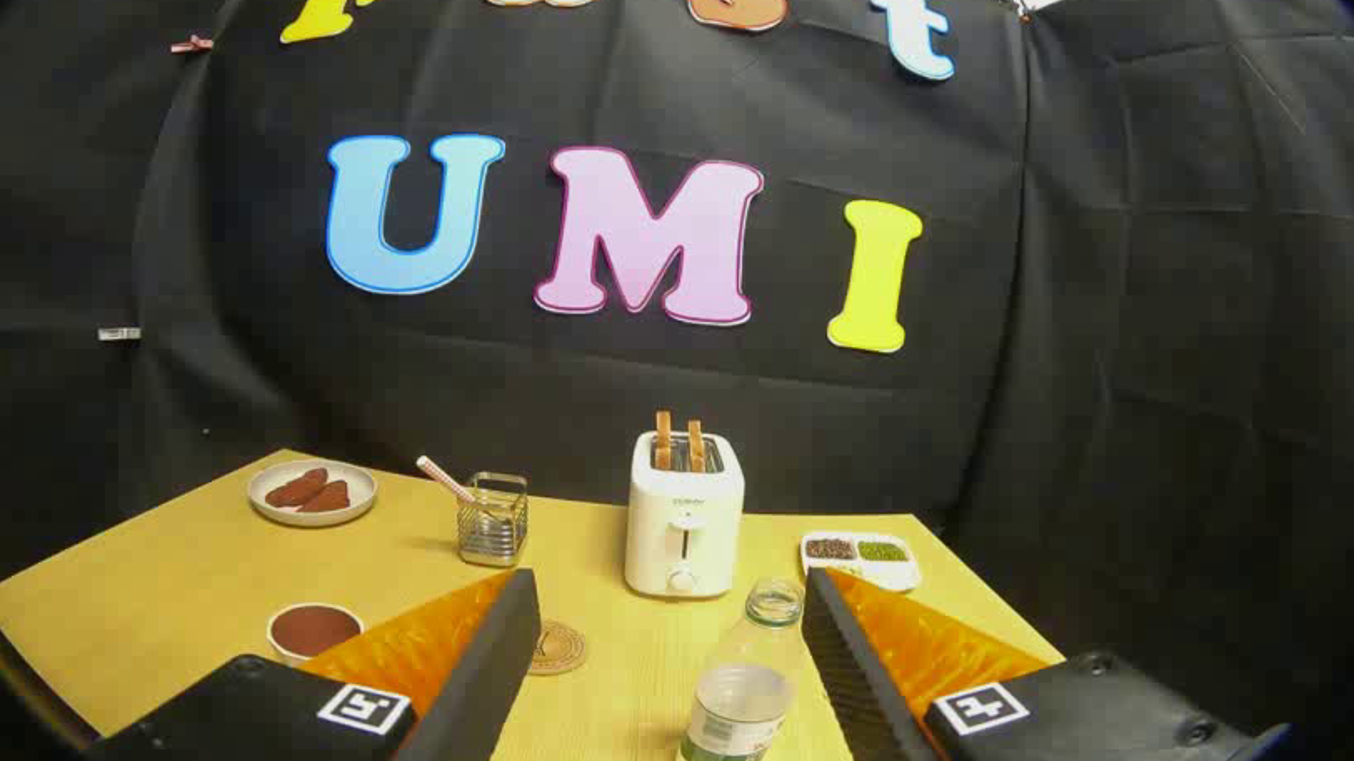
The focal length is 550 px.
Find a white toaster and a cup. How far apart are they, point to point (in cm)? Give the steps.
White toaster: pixel (684, 511), depth ≈ 52.5 cm
Cup: pixel (315, 631), depth ≈ 28.9 cm
Difference across the image ≈ 28.0 cm
Depth difference = 52.5 - 28.9 = 23.6 cm
Total distance = √(difference across the image² + depth difference²) = √(28.0² + 23.6²) = 36.6 cm
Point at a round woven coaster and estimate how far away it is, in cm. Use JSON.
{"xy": [556, 648], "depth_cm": 42.9}
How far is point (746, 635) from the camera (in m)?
0.247
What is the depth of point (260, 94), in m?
0.739
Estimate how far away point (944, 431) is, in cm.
94.7
